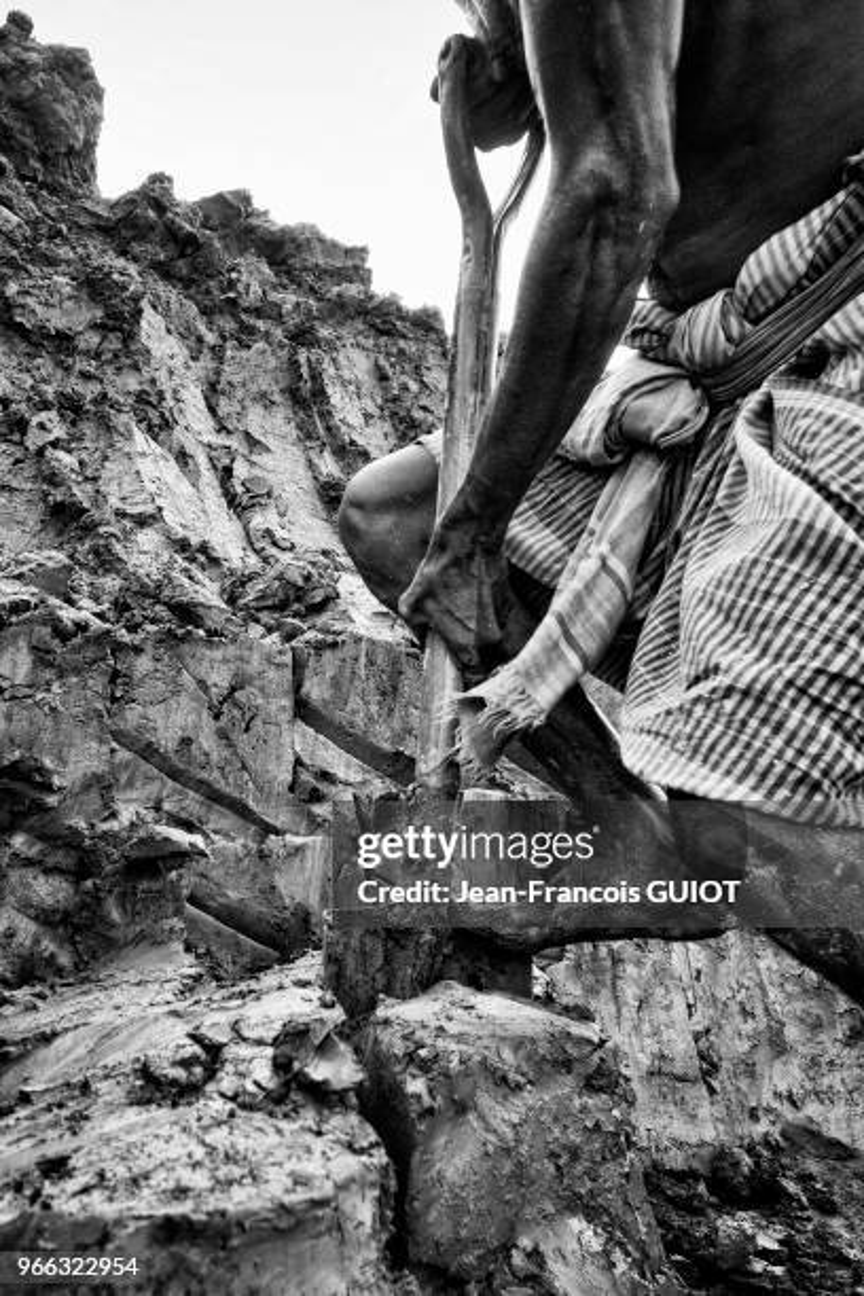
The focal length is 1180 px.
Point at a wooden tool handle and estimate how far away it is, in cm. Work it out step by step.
Position in the image: (462, 380)
Opposite edges: (437, 793), (462, 43)
Size in the image = √((462 - 437)² + (793 - 43)²) = 750 px
Actual size ≈ 58.1 cm
Distance from the camera = focal length × actual size / size in the image = 1180 × 58.1 / 750 = 91.4 cm
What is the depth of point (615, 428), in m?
0.865
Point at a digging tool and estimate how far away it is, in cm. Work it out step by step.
Position in the image: (437, 731)
Opposite edges: (403, 994), (462, 45)
Size in the image = √((462 - 403)² + (994 - 45)²) = 951 px
Actual size ≈ 66.2 cm
Distance from the camera = focal length × actual size / size in the image = 1180 × 66.2 / 951 = 82.1 cm
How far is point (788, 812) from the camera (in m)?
0.649
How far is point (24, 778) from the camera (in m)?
1.156
